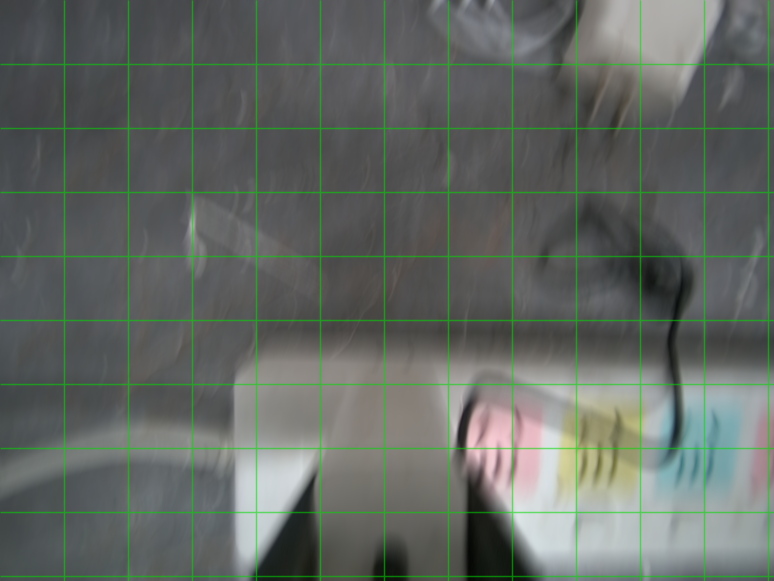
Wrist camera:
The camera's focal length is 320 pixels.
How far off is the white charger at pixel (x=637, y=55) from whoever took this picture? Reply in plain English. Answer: Measured from the camera, the white charger at pixel (x=637, y=55) is 123 millimeters away.
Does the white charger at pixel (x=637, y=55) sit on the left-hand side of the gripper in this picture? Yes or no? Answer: No
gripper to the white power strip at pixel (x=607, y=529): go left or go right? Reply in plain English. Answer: Relative to my fingers, the white power strip at pixel (x=607, y=529) is on my right.
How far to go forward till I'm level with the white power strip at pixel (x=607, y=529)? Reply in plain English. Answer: Moving straight along its axis, the tool tip reaches the level of the white power strip at pixel (x=607, y=529) after 15 millimeters.
